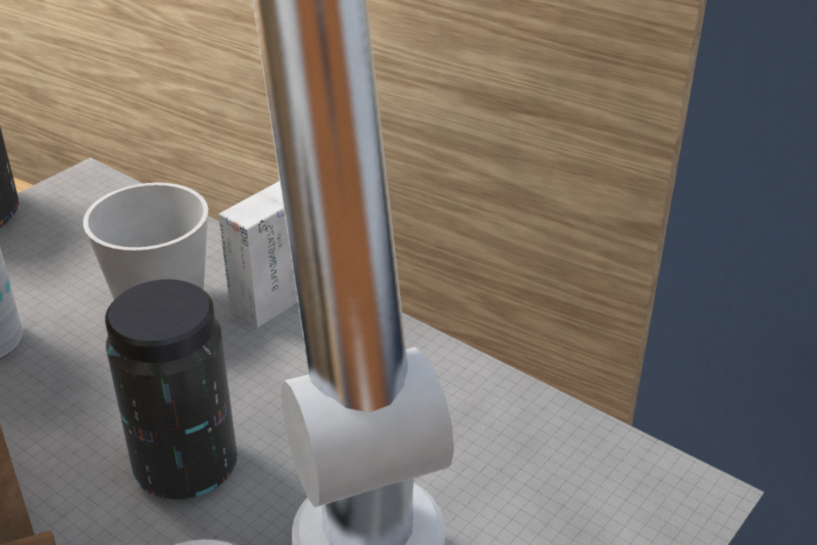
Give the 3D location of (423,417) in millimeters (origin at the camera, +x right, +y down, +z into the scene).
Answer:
(7, 67, 497)

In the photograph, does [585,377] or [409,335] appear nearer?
[409,335]

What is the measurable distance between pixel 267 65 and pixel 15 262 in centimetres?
44.4

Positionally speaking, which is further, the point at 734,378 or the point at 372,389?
the point at 734,378

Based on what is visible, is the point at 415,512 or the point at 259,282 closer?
the point at 415,512

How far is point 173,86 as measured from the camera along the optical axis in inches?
45.57

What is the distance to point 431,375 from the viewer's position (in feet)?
1.657

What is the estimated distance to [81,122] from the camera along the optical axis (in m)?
1.273

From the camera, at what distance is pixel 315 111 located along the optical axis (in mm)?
440

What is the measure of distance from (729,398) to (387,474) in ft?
5.467

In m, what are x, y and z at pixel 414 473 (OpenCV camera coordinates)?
(0.003, 0.095, 0.508)

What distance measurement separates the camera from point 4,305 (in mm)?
703

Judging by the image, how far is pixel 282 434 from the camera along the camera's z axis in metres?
0.664

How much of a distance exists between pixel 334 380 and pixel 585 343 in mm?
591

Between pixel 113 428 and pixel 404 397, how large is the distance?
0.829ft

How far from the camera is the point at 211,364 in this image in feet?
1.885

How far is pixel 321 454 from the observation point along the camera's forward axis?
48.2cm
